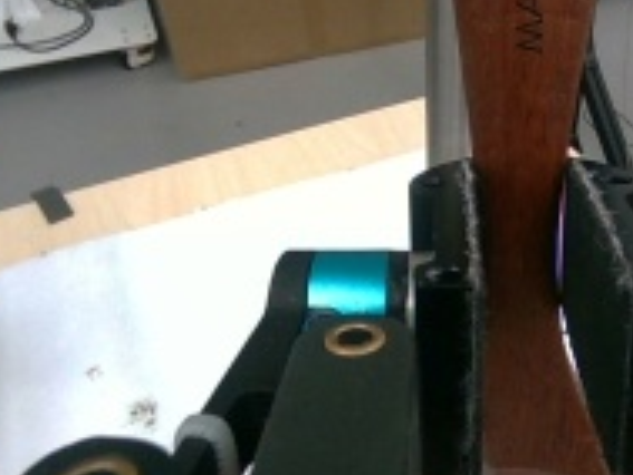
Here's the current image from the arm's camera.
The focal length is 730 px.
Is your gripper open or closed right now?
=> It is closed around a brown wooden object.
What is the true 3D distance from pixel <356, 299> to pixel <11, 75>?
=> That's roughly 2329 millimetres.
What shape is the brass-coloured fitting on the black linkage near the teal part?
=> A round ring
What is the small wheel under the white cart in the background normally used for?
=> Rolling the cart around
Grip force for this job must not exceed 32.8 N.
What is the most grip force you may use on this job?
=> 32.8 N
